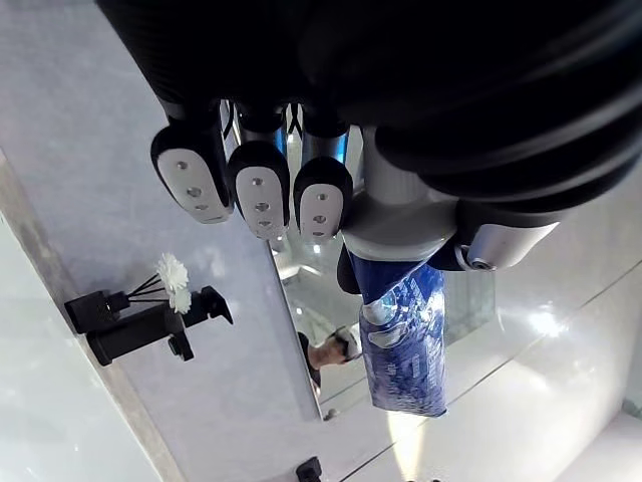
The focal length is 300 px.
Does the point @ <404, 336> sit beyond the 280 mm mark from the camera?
no
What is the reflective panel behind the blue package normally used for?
It looks like a mirror, which is normally used for seeing your own reflection.
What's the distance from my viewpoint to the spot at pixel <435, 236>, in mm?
109 mm
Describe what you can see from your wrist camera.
Black robotic fingers with pale grey tips fill the top of the view, and a shiny blue package is just below them. Behind them are pale grey and white surfaces, a mirror-like panel showing part of a person's arm, and a black fixture beside a decoration on the left. The scene appears tilted, and a bright light glares off the glossy surface on the right.
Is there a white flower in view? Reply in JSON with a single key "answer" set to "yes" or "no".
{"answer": "yes"}
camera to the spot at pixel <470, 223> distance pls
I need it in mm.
99 mm
